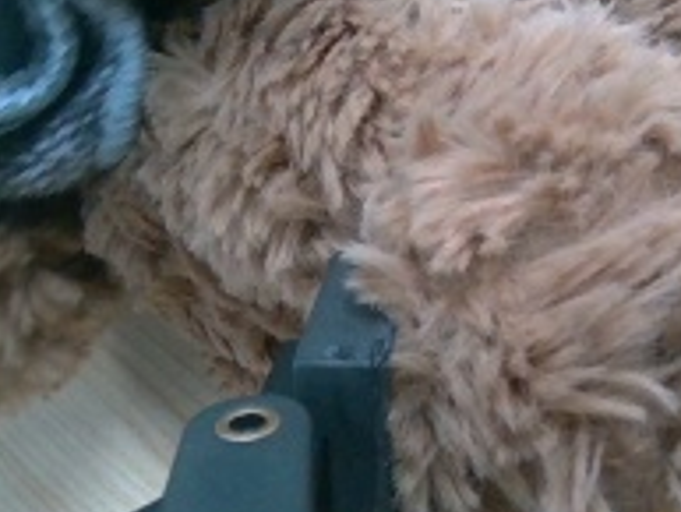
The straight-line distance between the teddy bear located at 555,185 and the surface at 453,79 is 2.0 centimeters.
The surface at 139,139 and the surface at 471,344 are 8.4 centimeters apart.
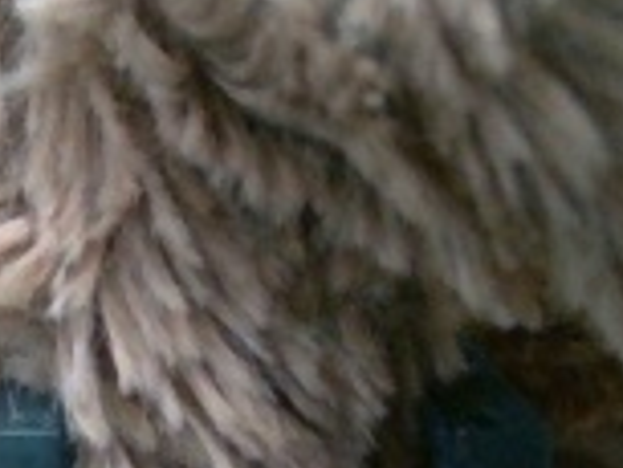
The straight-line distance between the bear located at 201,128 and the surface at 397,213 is 1.6 centimeters.
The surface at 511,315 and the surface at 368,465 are 1.9 centimeters apart.
